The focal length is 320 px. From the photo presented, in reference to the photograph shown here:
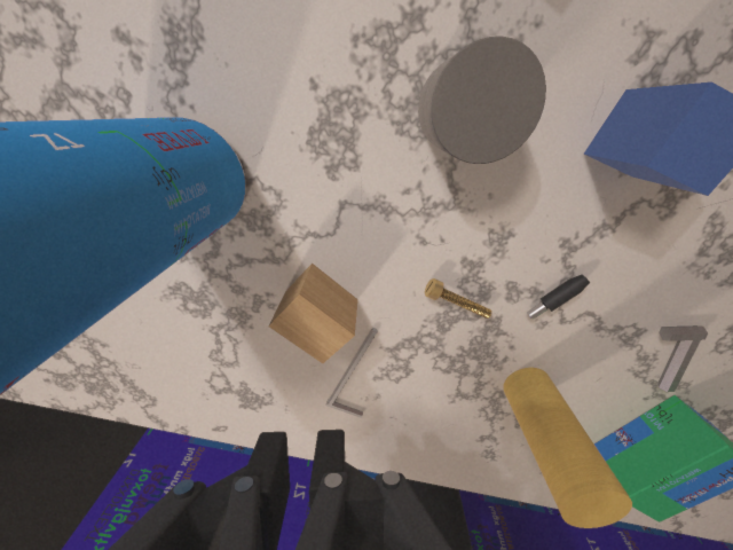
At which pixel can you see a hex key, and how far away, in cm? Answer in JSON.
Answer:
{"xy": [347, 376], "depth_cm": 21.5}

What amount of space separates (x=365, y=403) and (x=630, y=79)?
231mm

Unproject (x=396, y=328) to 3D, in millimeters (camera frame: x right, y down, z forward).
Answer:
(19, 33, 202)

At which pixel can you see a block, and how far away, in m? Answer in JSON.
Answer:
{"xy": [316, 314], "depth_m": 0.156}

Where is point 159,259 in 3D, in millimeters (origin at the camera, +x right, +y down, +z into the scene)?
(-64, -5, 99)

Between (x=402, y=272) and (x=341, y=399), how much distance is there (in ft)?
0.357

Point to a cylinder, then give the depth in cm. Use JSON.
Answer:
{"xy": [483, 100], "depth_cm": 11.1}

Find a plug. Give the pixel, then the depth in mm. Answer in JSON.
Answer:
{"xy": [559, 296], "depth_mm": 179}

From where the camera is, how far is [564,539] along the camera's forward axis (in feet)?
2.069

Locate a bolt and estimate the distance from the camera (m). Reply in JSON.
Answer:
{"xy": [436, 290], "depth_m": 0.176}

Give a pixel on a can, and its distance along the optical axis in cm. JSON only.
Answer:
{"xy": [99, 220], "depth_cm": 7.5}

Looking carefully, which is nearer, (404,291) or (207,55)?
(207,55)

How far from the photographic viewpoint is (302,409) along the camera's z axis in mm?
236

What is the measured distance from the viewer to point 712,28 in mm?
131

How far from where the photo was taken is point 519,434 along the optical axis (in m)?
0.244

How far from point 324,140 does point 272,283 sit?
86 millimetres

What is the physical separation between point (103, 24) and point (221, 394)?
214 mm

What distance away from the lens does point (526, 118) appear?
0.373 ft

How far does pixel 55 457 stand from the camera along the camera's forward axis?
1.635m

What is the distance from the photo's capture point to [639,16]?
13.0cm

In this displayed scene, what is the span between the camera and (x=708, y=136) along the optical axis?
0.113m

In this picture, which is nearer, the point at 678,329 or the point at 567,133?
the point at 567,133

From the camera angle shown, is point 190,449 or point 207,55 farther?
point 190,449
